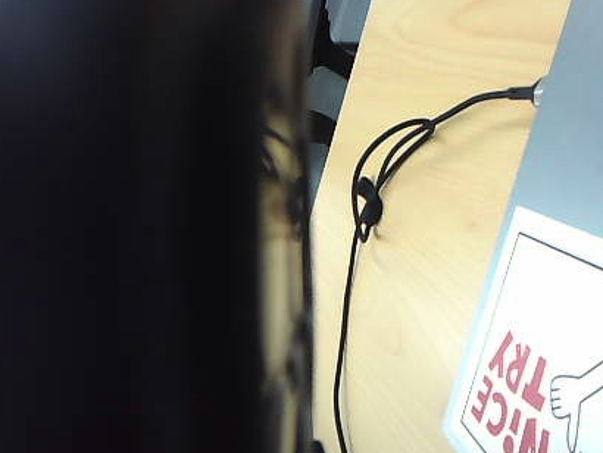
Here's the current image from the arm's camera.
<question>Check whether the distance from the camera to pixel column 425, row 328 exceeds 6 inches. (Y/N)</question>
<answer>Y</answer>
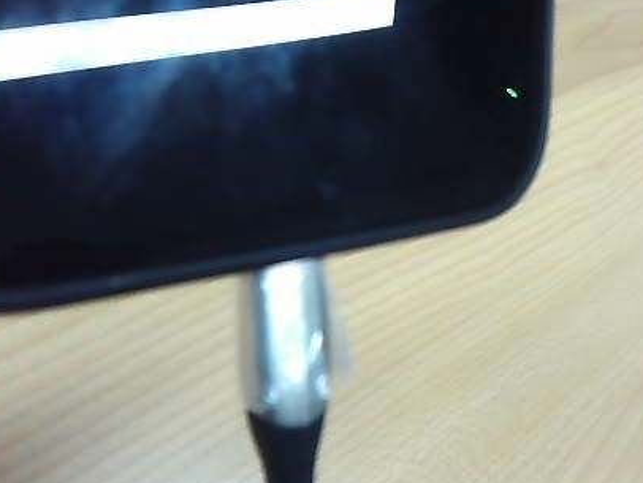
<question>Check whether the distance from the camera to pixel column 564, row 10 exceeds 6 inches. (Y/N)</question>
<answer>Y</answer>
